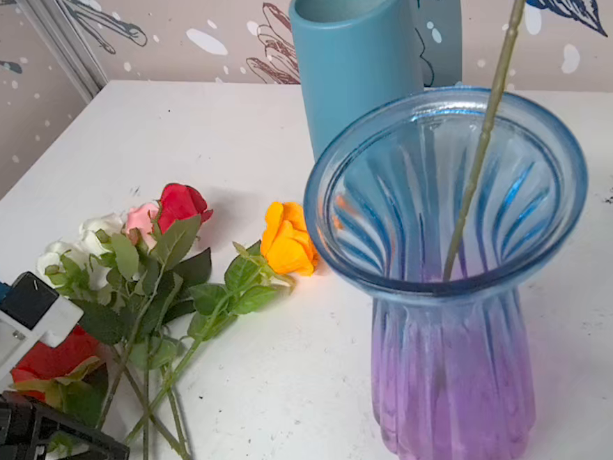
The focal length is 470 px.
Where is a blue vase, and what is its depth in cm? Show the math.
Position in the image: (358, 60)
Edge pixels: (298, 68), (417, 48)
Size in the image = √((417 - 298)² + (68 - 48)²) = 121 px
Physical size ≈ 7.3 cm
Distance from the camera = focal length × physical size / size in the image = 470 × 7.3 / 121 = 28.4 cm
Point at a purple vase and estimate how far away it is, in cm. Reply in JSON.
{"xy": [451, 370], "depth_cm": 21.4}
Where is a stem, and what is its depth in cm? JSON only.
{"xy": [177, 419], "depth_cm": 40.0}
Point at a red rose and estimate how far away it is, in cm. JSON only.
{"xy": [182, 202], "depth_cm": 46.0}
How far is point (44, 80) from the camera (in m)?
0.770
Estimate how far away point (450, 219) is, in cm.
21.8
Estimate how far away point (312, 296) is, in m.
0.441
